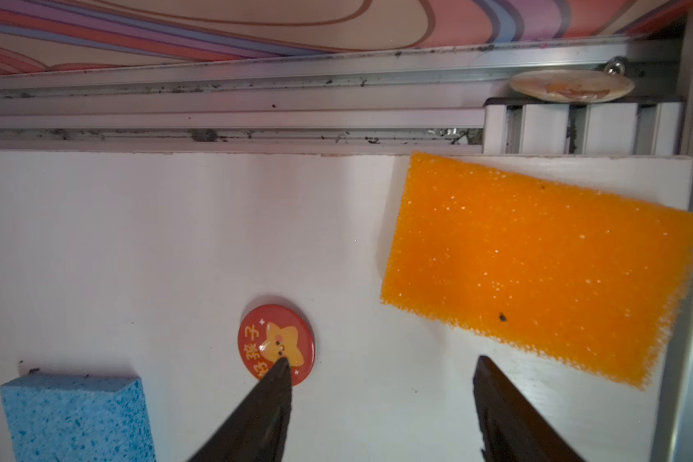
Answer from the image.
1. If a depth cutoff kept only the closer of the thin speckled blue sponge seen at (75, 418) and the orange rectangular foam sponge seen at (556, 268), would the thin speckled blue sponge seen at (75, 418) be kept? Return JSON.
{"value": "no"}
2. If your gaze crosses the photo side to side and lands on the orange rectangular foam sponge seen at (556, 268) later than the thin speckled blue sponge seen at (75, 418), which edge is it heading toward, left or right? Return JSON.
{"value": "right"}
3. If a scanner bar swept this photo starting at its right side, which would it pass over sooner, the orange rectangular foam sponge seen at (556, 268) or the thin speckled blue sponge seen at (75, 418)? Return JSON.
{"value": "the orange rectangular foam sponge"}
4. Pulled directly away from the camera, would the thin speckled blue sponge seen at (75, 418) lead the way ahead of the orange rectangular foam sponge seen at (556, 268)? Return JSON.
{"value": "yes"}
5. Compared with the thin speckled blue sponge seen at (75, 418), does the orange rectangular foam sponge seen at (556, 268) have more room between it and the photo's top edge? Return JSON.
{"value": "no"}
